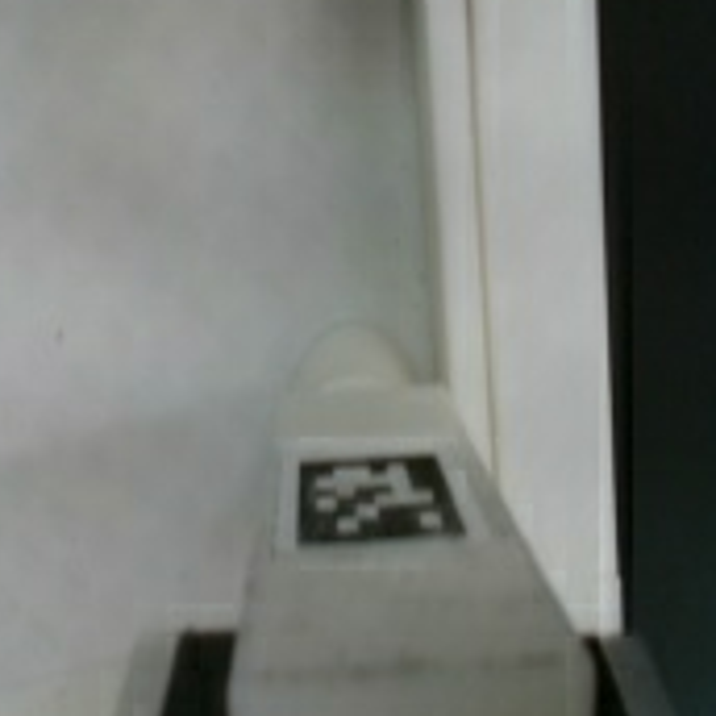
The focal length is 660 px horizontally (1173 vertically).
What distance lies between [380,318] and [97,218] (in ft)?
0.20

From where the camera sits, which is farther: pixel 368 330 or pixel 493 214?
pixel 368 330

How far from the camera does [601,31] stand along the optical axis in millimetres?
138

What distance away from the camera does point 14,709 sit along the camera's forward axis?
14.8 centimetres

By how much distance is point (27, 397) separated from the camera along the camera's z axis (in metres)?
0.14

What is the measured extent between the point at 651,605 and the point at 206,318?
0.11 m

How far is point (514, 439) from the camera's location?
0.398ft

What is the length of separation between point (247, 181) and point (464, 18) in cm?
5.1

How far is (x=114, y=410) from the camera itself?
14.5 cm

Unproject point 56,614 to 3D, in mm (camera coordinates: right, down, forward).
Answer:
(-69, 33, 150)

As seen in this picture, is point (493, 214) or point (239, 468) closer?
point (493, 214)

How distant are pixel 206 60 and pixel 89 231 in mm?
33

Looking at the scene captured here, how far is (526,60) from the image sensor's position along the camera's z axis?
11.3cm

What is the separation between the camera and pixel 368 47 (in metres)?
0.14

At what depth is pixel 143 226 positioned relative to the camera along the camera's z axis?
0.458ft

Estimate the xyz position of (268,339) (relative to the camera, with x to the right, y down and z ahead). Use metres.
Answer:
(-0.020, -0.002, 0.144)

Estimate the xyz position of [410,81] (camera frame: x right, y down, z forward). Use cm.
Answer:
(1.1, -3.3, 13.7)

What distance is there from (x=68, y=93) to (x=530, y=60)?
9.3cm

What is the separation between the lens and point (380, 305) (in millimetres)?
143

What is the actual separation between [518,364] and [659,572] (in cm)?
5.9
